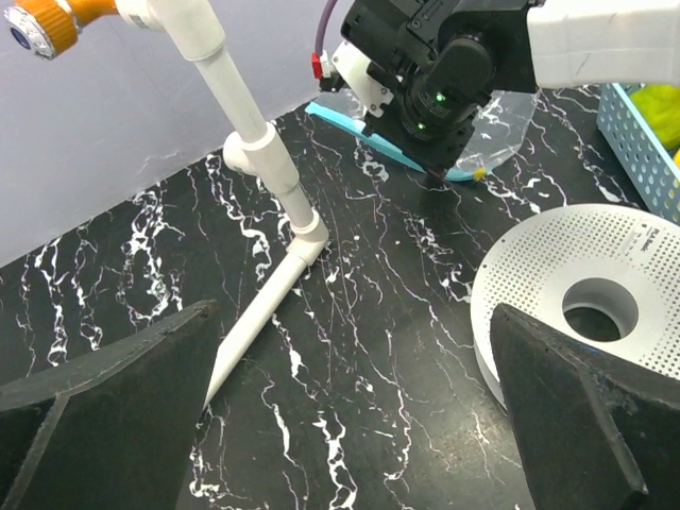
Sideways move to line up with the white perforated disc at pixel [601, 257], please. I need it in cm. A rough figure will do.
20 cm to the right.
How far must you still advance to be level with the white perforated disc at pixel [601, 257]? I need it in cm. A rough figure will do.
16 cm in the pointing direction.
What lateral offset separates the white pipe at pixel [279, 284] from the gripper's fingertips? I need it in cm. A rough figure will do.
8 cm to the left, approximately.
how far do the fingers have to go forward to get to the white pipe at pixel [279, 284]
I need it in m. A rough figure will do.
Close to 0.21 m.
